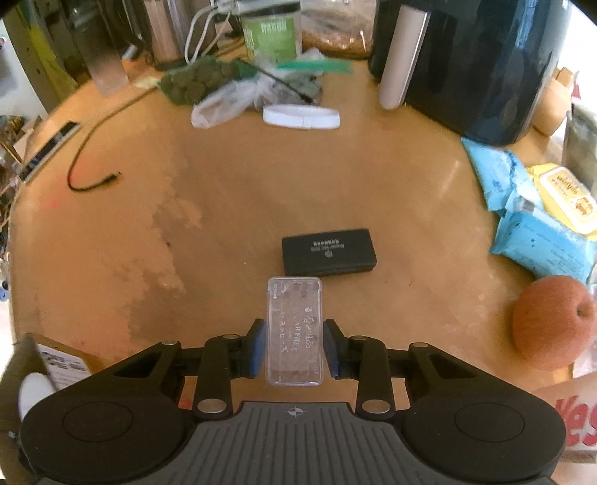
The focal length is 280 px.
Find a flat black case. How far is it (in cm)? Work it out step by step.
Location: (328, 251)
Edges: (282, 259), (373, 249)
Size in the image = √((373 − 282)² + (259 − 249)²) = 92 px
Physical size ≈ 6.9 cm
Depth = focal length × physical size ÷ size in the image = 280 × 6.9 ÷ 92 = 21.0 cm
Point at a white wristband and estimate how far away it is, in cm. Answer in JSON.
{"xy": [301, 116], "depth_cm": 29.8}
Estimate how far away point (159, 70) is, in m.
0.444
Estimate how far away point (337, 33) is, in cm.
41.1
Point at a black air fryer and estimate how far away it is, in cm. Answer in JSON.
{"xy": [473, 62], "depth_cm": 20.6}
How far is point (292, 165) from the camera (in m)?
0.272
